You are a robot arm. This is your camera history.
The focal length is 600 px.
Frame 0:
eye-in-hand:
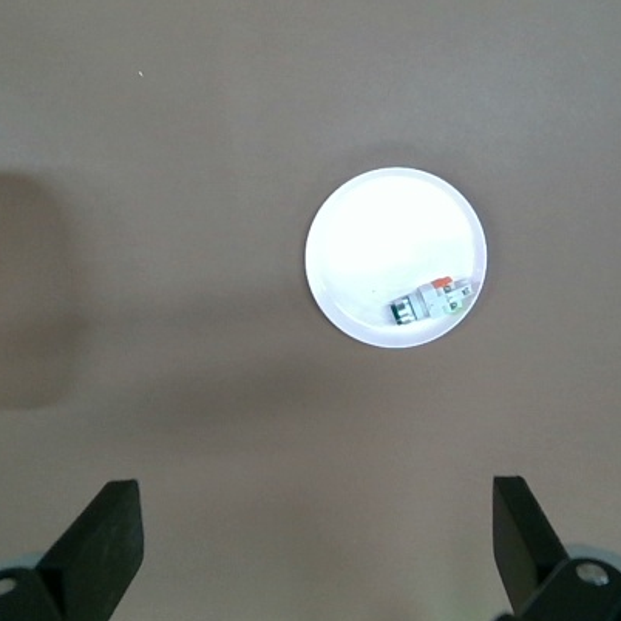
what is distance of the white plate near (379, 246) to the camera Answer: 622 mm
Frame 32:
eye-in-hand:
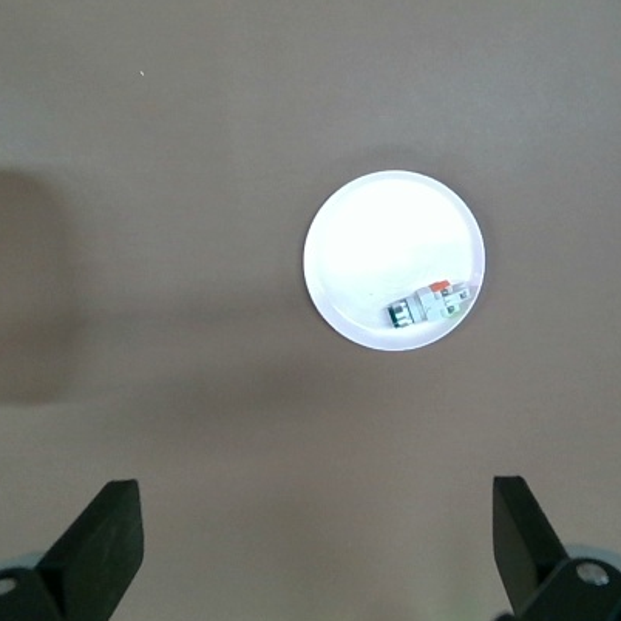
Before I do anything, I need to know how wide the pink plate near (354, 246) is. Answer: 187 mm
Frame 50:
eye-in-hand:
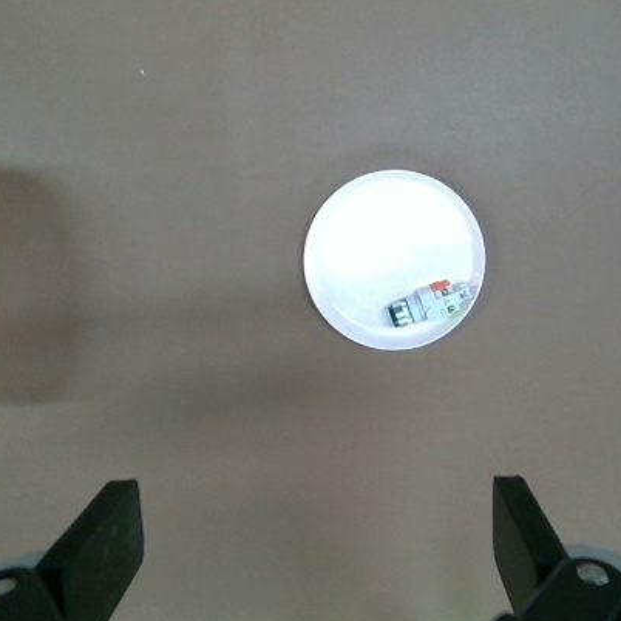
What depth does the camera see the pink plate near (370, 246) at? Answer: 622 mm
